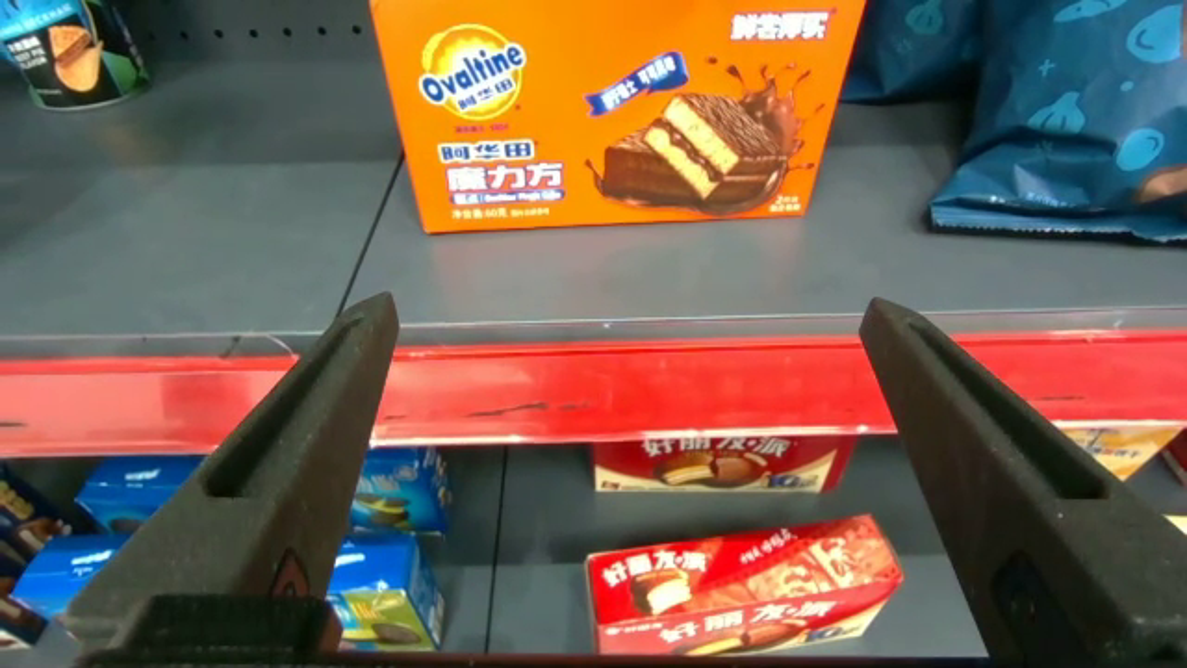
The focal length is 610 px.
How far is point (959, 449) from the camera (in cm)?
9.0
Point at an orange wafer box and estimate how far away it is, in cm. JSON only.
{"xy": [772, 590], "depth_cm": 46.8}
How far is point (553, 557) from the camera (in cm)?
59.6
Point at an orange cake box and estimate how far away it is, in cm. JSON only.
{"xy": [607, 112], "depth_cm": 24.3}
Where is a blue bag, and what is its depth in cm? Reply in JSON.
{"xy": [1072, 167], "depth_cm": 24.6}
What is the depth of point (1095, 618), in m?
0.07
